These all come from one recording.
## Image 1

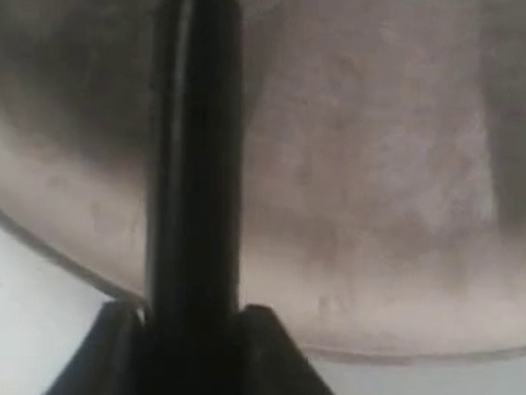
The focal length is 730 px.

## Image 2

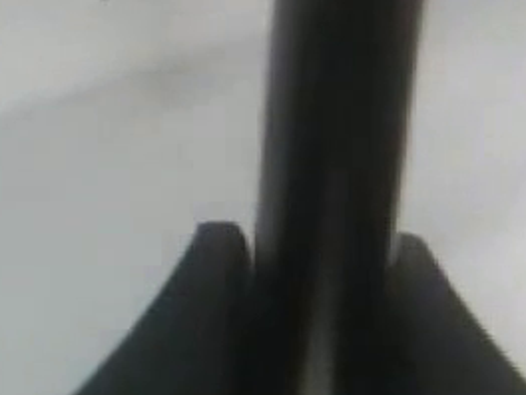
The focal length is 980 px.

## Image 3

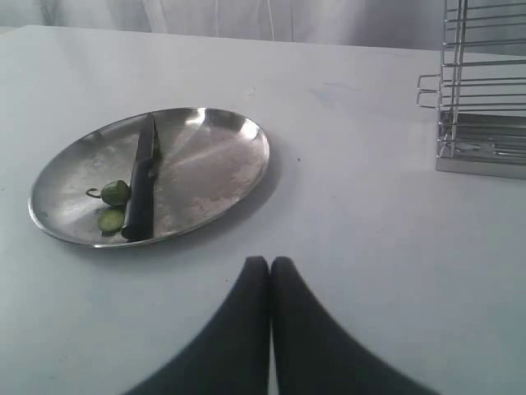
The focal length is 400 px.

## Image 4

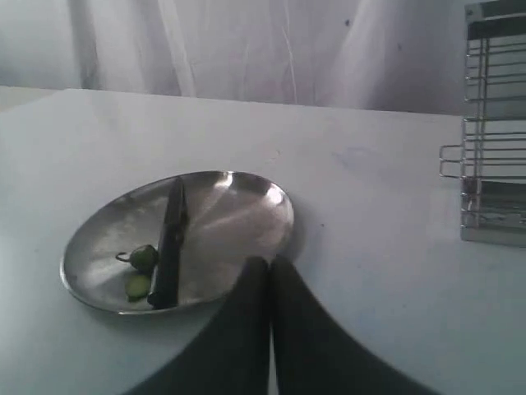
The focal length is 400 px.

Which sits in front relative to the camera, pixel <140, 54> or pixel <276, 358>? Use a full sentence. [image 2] Out of pixel <140, 54> and pixel <276, 358>, closest to the camera is pixel <276, 358>.
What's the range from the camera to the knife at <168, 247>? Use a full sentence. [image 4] The knife at <168, 247> is at a depth of 425 mm.
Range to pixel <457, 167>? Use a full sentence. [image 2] Pixel <457, 167> sits 175 mm from the camera.
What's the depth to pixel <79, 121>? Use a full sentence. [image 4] Seen from the camera, pixel <79, 121> lies at a depth of 906 mm.
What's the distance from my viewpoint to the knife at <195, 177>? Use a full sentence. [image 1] The picture puts the knife at <195, 177> at a depth of 122 mm.
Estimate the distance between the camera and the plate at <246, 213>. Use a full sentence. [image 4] The camera is separated from the plate at <246, 213> by 495 mm.
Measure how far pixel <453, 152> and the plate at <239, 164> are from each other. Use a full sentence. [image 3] The estimated distance from the plate at <239, 164> to pixel <453, 152> is 227 mm.
